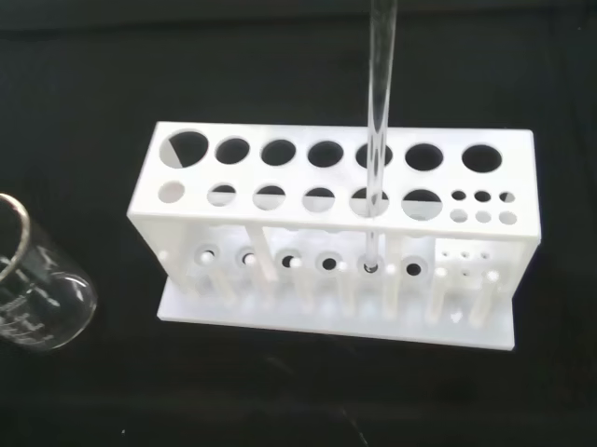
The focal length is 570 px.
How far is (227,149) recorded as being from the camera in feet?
1.164

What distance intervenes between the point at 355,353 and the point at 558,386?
0.120 metres

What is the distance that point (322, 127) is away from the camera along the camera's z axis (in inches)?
13.63

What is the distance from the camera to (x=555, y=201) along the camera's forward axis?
15.89 inches

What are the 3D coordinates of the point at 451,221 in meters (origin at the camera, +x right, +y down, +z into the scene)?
(0.079, -0.002, 0.301)

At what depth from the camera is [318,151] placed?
346 millimetres

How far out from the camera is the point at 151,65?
1.705ft

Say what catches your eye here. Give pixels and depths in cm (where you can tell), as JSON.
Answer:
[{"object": "rod", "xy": [378, 120], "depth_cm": 23.4}, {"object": "rack", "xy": [337, 232]}]

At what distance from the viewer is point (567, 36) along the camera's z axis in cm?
48.4

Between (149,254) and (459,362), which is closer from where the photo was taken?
(459,362)

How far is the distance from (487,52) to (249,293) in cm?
29.0

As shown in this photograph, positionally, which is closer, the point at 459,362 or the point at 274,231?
the point at 459,362

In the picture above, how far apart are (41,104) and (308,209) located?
31.2cm

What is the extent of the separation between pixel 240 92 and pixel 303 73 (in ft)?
0.189

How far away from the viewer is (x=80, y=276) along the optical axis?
1.288 feet

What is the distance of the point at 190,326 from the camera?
384 mm

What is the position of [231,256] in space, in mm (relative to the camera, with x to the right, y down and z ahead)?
(-49, 23, 403)
